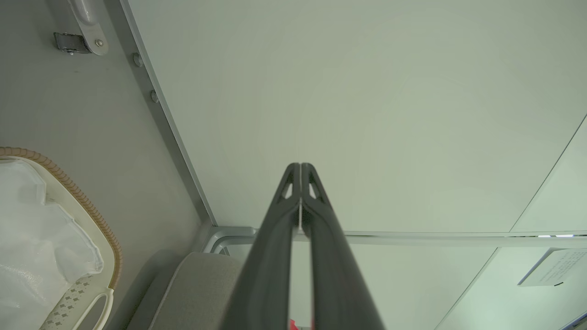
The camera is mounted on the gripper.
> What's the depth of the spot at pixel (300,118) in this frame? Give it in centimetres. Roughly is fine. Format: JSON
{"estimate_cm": 62}
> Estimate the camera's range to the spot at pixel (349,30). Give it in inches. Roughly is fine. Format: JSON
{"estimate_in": 19}
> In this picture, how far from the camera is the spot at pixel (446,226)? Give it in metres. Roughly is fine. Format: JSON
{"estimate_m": 0.80}
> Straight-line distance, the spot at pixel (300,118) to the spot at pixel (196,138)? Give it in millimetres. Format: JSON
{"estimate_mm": 328}
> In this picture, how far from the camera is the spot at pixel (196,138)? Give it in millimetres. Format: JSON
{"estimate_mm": 685}
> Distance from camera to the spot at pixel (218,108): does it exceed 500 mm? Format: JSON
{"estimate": true}
